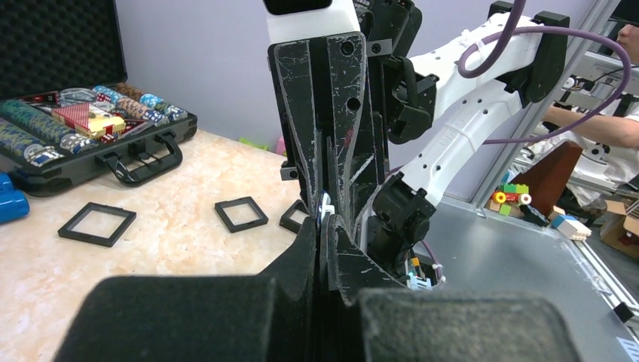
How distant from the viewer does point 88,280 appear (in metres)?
0.394

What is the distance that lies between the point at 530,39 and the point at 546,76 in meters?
0.071

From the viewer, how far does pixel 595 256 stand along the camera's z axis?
2.547ft

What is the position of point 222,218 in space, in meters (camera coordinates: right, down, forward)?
(-0.172, 0.063, 0.547)

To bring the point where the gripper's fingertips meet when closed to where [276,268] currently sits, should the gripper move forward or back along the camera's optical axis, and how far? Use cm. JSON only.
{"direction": "back", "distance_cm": 6.2}

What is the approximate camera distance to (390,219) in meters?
0.493

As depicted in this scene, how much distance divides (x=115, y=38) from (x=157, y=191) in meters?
0.396

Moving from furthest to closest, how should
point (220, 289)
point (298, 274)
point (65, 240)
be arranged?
point (65, 240), point (298, 274), point (220, 289)

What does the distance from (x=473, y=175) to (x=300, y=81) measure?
725 mm

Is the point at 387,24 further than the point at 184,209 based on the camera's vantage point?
No

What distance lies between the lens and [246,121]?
821 millimetres

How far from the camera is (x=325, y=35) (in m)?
0.198

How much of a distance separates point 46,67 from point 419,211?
0.715 metres

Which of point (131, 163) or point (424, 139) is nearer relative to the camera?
point (131, 163)

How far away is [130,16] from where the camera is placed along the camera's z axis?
2.364 ft

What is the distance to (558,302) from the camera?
0.604 meters

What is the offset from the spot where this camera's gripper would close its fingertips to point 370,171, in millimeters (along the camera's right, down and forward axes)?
(31, -26, 72)

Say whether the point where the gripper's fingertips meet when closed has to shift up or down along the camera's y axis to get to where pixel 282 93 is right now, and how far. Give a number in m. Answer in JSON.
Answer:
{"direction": "up", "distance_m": 0.074}

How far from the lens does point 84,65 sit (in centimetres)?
65.8

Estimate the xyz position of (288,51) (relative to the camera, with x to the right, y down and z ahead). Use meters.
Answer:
(-0.022, -0.076, 0.192)

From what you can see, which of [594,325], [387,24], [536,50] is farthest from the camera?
[594,325]

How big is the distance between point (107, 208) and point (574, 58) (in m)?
0.858

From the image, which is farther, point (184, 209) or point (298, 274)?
point (184, 209)

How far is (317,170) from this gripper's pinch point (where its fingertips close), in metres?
0.036

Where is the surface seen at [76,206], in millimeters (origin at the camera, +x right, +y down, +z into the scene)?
(-374, 38, 485)

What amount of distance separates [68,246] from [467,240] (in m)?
0.701

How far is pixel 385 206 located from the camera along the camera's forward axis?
1.634ft
